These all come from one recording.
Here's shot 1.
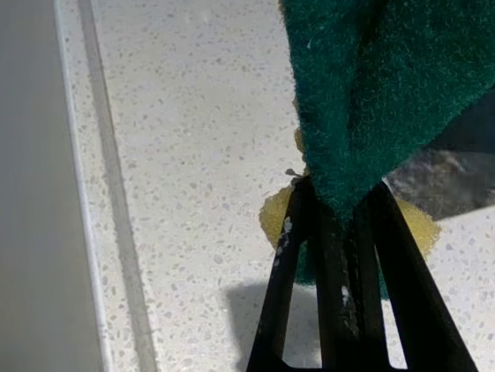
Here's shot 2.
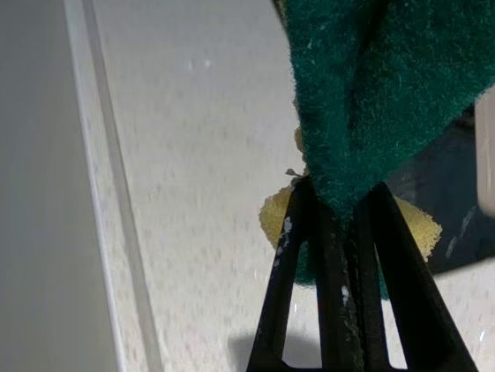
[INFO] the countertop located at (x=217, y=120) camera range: 45 cm.
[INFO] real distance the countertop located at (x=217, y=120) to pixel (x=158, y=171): 6 cm.
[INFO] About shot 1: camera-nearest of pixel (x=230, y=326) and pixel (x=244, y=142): Pixel (x=230, y=326).
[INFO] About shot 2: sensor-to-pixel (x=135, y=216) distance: 41 cm.
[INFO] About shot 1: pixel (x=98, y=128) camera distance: 33 cm.
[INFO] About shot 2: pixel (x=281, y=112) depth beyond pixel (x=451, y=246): 8 cm.
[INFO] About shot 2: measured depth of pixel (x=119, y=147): 44 cm.
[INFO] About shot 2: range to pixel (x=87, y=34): 47 cm.
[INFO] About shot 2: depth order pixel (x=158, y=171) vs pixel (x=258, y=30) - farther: Pixel (x=258, y=30).
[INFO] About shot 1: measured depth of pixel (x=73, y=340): 23 cm.
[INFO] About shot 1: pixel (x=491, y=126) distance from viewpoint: 37 cm.
